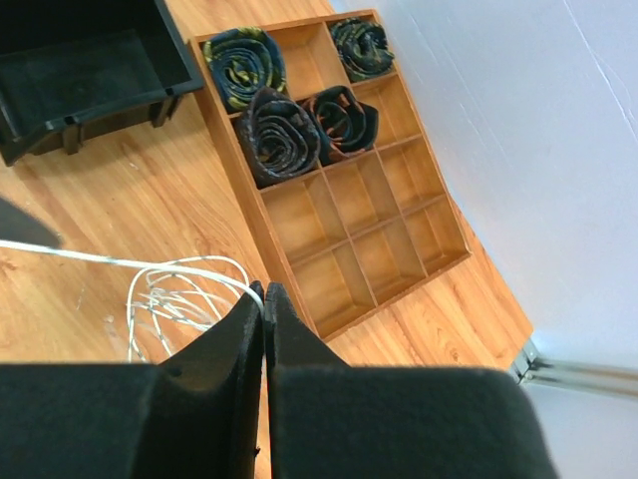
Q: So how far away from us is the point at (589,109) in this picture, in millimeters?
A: Estimated at 462 mm.
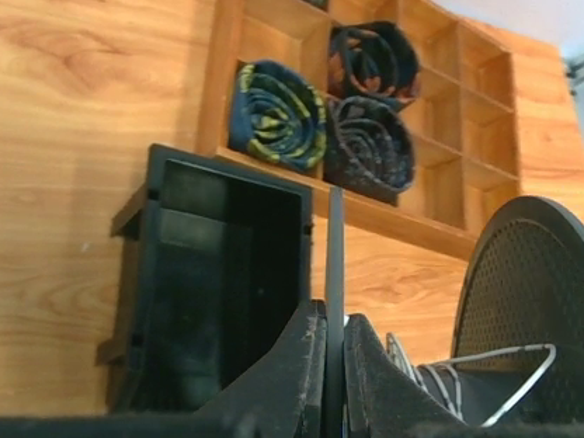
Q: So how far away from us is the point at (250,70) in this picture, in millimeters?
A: Estimated at 468 mm.
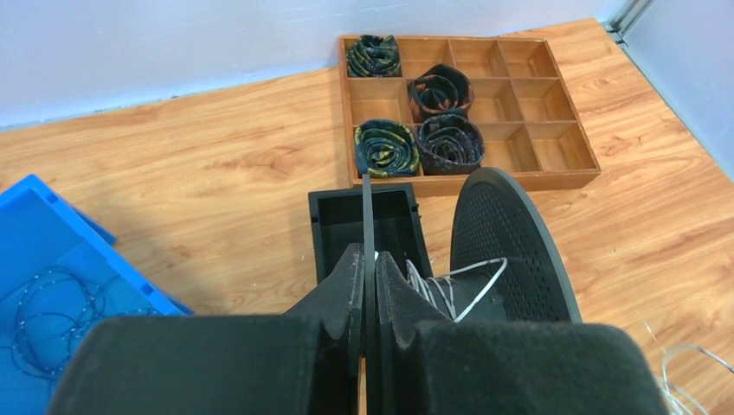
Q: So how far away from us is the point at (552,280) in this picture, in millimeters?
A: Estimated at 130 mm.
